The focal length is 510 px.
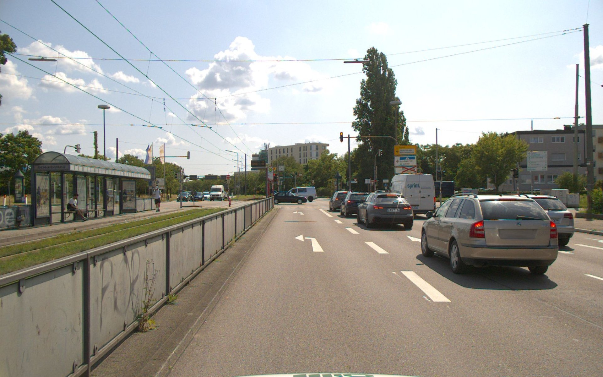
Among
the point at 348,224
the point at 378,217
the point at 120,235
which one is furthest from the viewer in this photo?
the point at 348,224

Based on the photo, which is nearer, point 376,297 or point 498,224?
point 376,297

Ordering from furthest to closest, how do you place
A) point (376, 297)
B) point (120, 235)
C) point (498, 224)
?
point (120, 235)
point (498, 224)
point (376, 297)

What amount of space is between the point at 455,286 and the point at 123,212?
28.6 m

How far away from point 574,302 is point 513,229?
1.89 meters

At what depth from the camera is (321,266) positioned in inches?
406

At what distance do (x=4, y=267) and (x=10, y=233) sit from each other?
310 inches

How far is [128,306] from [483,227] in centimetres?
626

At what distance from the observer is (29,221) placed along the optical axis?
70.6 ft

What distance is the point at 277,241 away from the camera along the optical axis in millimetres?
15142

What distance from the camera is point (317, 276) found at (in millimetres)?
9103

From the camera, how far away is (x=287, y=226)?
21.1m

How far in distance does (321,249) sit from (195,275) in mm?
5409

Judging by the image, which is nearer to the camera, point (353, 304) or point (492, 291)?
point (353, 304)

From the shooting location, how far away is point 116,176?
31.5 m

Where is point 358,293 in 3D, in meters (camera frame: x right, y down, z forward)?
(0.78, 1.55, 7.59)

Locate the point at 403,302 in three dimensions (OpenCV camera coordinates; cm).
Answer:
(136, 156, 709)

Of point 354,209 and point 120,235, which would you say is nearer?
point 120,235

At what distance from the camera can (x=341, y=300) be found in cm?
712

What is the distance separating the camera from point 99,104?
211 feet

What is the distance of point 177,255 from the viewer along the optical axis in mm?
6952

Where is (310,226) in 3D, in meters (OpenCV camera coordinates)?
(0.17, 1.62, 20.92)

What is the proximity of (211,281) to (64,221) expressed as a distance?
19093 mm
